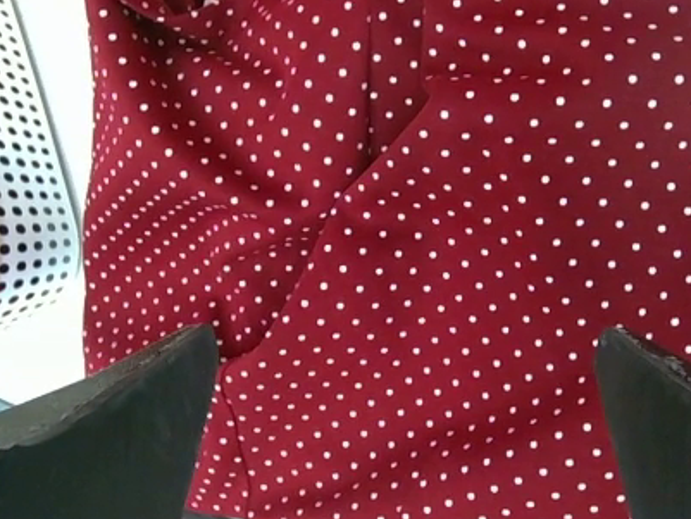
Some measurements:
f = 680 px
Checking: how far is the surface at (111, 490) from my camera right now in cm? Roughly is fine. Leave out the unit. 10
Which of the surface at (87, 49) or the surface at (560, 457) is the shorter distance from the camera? surface at (560, 457)
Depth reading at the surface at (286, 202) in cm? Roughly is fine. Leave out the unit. 32
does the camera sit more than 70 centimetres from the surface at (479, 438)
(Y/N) N.
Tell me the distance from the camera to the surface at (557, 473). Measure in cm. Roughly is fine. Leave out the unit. 28
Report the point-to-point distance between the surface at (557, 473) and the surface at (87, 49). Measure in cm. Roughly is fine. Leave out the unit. 41
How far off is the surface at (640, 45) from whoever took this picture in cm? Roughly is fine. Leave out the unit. 24
